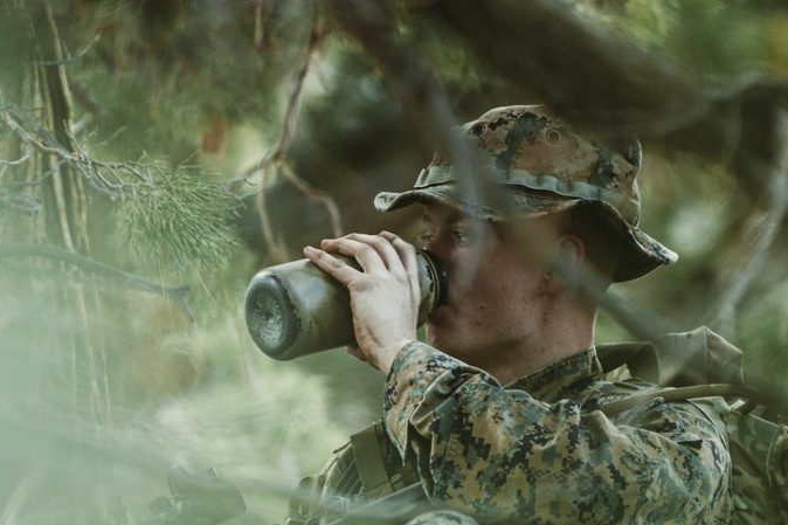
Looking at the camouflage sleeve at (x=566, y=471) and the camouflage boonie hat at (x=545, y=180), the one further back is the camouflage boonie hat.
